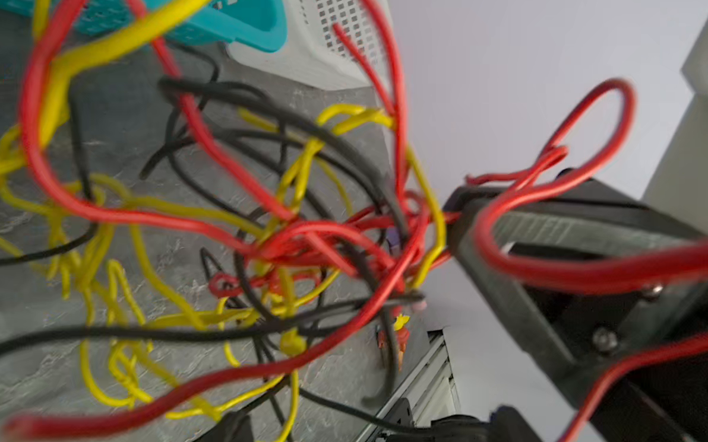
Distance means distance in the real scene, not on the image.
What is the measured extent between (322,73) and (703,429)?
394mm

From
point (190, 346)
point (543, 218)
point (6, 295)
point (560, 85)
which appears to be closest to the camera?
point (543, 218)

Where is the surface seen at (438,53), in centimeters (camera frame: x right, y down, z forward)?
(15.6, -28.9, 72.2)

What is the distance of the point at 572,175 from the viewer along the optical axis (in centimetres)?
13.2

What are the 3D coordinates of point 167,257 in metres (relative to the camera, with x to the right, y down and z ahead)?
(-0.136, 0.024, 0.297)

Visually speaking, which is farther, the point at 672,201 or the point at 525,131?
the point at 525,131

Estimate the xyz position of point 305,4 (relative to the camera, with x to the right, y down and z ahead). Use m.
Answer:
(-0.066, -0.281, 0.546)

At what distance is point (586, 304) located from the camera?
0.135m

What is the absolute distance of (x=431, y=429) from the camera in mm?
435

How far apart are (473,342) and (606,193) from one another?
65.7cm

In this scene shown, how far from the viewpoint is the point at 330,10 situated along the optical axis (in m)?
0.552

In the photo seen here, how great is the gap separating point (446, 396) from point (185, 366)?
54.0cm

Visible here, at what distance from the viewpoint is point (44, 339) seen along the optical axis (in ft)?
0.708

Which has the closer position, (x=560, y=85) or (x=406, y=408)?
(x=406, y=408)

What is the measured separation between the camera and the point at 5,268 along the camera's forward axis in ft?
0.705

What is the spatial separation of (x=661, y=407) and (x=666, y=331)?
0.022m

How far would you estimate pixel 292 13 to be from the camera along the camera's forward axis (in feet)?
1.013

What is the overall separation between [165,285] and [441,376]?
21.94 inches

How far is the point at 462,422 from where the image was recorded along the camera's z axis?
0.421 metres

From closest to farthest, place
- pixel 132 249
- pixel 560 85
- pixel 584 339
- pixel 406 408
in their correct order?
1. pixel 584 339
2. pixel 132 249
3. pixel 406 408
4. pixel 560 85

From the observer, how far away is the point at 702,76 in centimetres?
13.3

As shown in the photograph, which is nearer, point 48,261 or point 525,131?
point 48,261

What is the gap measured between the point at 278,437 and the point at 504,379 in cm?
51.5
